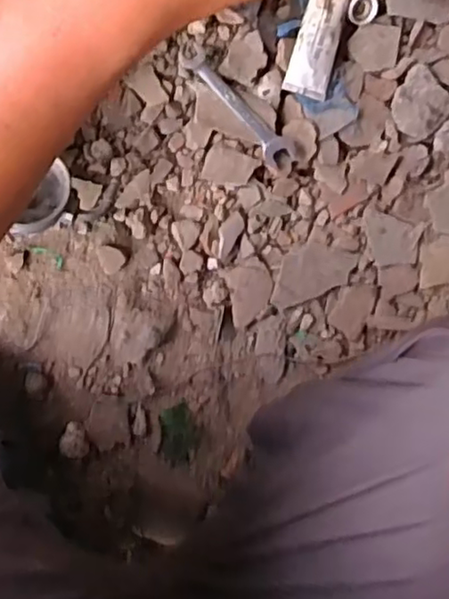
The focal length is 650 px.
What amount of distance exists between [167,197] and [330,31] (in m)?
0.23

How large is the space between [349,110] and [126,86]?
225mm

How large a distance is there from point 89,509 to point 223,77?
18.00 inches

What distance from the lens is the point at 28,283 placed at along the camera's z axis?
2.069ft

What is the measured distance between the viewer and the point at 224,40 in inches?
24.82

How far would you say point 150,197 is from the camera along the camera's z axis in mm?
641

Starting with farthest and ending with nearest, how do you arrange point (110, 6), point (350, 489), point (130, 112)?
point (130, 112), point (350, 489), point (110, 6)

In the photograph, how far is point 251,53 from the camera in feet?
2.05

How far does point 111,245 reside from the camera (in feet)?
2.11

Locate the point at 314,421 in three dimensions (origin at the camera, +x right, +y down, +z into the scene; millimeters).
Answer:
(51, 70, 388)

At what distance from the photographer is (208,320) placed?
681 millimetres

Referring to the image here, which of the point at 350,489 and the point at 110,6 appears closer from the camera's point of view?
the point at 110,6

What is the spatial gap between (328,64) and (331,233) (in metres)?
0.17

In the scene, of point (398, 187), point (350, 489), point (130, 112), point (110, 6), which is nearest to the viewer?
point (110, 6)

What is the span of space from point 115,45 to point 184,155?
0.49 metres

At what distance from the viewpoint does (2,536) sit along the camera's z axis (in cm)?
34.1

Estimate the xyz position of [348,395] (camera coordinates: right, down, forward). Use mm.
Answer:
(69, 53, 374)

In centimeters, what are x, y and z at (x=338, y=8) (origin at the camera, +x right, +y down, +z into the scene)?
(11.1, -28.0, 61.6)

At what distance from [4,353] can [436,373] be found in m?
0.44

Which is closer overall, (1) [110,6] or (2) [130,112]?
(1) [110,6]

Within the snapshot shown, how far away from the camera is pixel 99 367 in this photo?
66.4 centimetres

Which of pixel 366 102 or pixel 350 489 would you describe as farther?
pixel 366 102

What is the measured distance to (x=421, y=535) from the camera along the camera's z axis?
346 mm
